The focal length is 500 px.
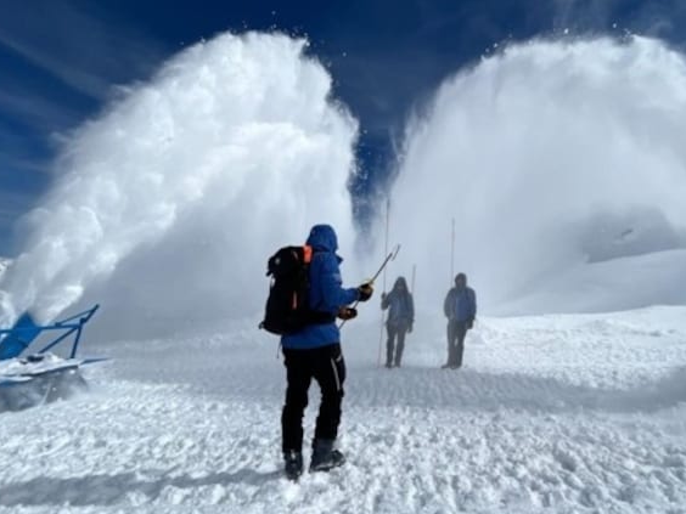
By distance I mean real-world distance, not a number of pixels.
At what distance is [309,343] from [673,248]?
4136cm

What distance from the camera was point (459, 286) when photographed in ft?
35.8

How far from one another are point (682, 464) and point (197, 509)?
3.86 meters

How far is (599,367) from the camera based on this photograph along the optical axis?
9.57 m

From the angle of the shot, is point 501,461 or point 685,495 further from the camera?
point 501,461

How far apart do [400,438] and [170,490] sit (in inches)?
86.2

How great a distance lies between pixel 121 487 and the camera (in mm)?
4146

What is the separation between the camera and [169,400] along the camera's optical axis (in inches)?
318

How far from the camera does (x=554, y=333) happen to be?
1554 cm

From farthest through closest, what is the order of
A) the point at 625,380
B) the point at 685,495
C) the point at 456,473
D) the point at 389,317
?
the point at 389,317
the point at 625,380
the point at 456,473
the point at 685,495

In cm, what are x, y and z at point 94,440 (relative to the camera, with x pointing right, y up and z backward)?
(-253, -190, -552)

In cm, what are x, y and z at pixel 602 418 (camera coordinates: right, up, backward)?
(303, -189, -560)

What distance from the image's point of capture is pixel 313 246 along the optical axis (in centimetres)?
421

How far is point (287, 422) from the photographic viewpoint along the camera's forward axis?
4.15m

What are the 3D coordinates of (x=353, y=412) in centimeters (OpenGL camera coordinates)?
(15, -200, -649)

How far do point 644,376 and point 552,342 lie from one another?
5.88 meters

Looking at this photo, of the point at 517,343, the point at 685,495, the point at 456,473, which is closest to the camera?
the point at 685,495

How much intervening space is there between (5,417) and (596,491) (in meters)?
7.41

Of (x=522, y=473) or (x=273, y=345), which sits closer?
(x=522, y=473)

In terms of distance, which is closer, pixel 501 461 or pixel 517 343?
pixel 501 461

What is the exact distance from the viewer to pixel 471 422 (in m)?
5.73

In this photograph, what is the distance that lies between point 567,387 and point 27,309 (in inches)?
359

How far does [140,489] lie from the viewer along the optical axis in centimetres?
408
